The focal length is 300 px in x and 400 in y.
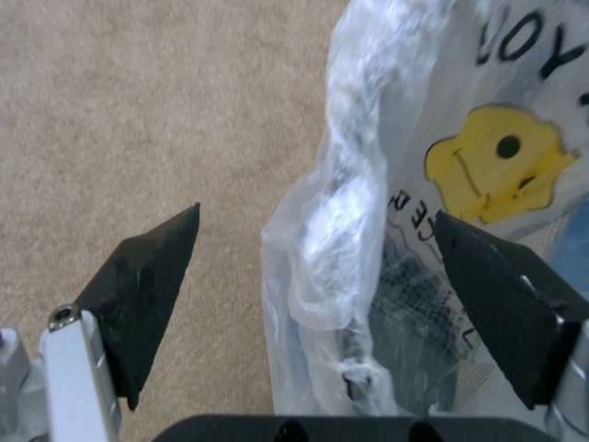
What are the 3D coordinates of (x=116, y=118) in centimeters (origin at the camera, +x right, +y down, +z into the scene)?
(-21.8, -9.8, 36.8)

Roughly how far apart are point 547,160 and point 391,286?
165 mm

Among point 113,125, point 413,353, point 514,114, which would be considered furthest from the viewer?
point 113,125

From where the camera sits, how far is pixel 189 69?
39.7 centimetres

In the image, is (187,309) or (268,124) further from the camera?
(268,124)

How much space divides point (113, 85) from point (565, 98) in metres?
0.447

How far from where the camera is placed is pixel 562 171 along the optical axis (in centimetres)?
19.8

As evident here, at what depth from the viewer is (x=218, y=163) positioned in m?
0.368

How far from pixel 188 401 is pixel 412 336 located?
239 mm

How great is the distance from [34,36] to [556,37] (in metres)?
0.538

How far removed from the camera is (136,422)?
0.960 ft

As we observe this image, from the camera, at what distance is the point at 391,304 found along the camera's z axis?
0.328m

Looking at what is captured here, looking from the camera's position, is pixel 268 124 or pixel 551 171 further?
pixel 268 124

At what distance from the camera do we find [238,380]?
0.310 metres

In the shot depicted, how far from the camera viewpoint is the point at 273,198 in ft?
1.192

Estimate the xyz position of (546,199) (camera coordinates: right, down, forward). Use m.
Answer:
(0.179, -0.013, 0.211)

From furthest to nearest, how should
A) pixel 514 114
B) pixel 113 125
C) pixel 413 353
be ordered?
pixel 113 125, pixel 413 353, pixel 514 114

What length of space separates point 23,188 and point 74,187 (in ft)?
0.174

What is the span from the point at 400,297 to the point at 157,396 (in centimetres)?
26.3

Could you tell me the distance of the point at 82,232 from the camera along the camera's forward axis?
1.080 feet

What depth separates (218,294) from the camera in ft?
1.079

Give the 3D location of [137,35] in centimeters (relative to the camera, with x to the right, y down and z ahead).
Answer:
(-21.1, -19.1, 40.2)

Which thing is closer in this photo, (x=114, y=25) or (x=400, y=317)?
(x=400, y=317)
